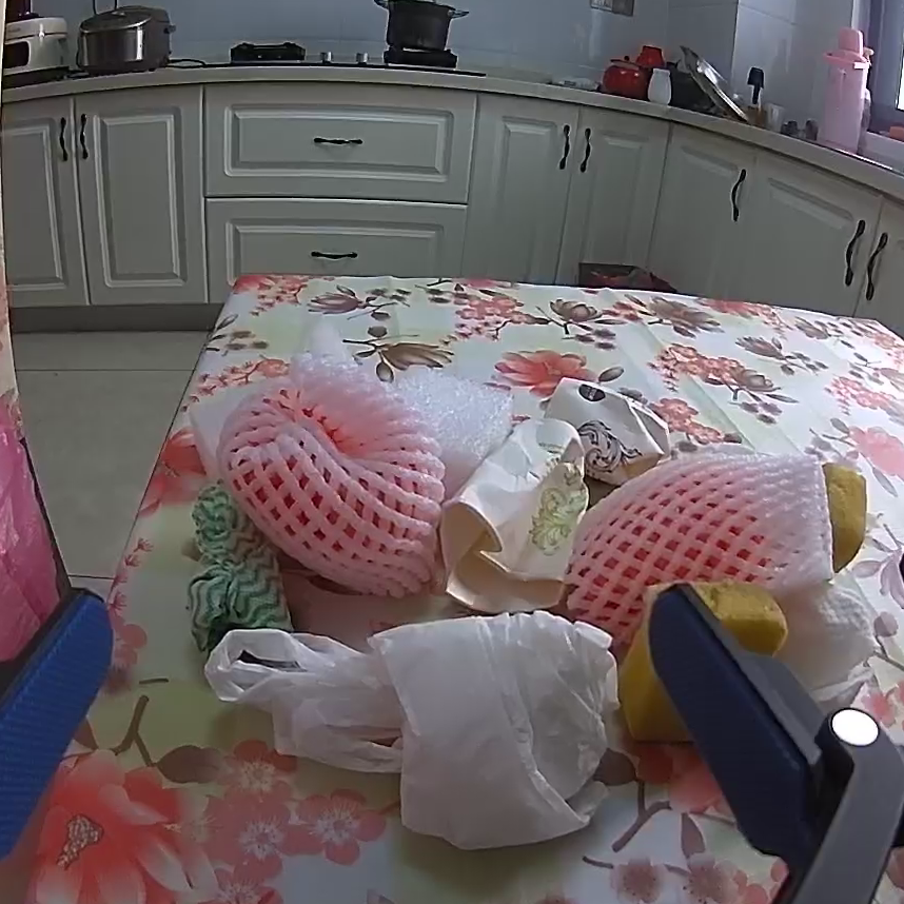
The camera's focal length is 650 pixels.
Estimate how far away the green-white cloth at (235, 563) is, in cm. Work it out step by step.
Real size: about 3.2 cm
Edges: (197, 572), (276, 555)
Apparent size = sqrt((276 - 197)^2 + (572 - 555)^2) = 81 px
Distance = focal length * real size / apparent size = 650 * 3.2 / 81 = 25.7 cm
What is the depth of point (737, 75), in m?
1.606
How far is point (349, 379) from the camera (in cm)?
25.8
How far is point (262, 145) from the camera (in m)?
1.640
